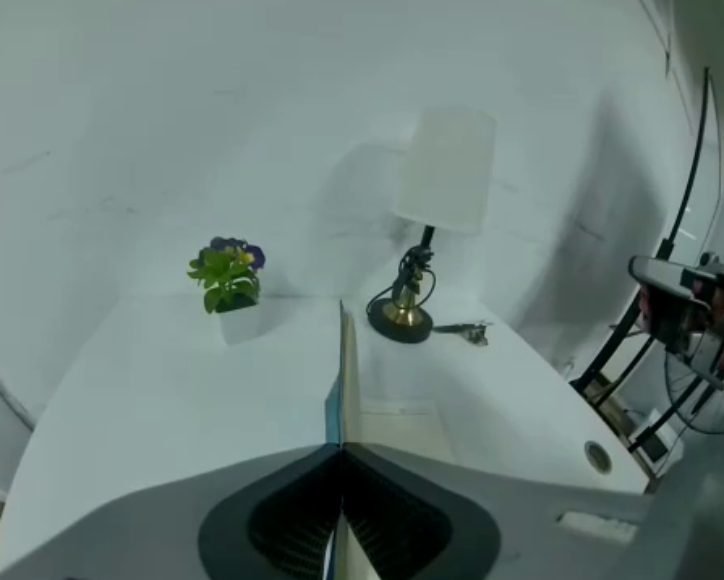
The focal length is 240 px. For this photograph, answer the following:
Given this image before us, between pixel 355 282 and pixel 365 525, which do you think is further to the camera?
pixel 355 282

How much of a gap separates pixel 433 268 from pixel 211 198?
1.601ft

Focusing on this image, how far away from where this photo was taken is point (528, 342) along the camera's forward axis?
93.5cm

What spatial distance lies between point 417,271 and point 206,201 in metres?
0.386

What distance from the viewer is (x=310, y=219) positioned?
17.32 inches

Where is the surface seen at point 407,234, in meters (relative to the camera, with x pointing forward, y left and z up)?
(0.519, -0.097, 0.120)

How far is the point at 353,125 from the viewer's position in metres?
0.387

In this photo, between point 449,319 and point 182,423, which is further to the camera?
point 449,319

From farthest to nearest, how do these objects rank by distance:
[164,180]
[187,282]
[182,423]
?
[187,282], [164,180], [182,423]

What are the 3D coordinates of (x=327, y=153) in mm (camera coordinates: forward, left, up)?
(397, 55, 238)

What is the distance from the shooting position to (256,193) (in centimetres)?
38.9

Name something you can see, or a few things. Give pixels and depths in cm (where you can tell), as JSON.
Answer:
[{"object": "pages", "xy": [397, 431], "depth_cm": 27.2}, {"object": "cover", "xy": [345, 373]}]

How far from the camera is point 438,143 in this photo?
0.310m

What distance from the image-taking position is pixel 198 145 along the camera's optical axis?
32.0cm

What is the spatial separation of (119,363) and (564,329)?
156.1cm

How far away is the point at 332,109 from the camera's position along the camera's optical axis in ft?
1.196

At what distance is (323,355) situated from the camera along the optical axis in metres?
0.366

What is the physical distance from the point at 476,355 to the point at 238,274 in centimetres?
44.1
